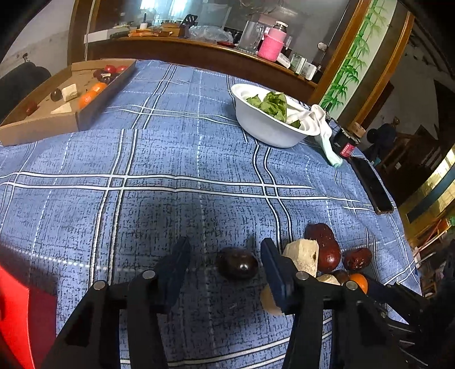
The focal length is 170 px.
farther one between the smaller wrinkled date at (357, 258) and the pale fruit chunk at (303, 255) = smaller wrinkled date
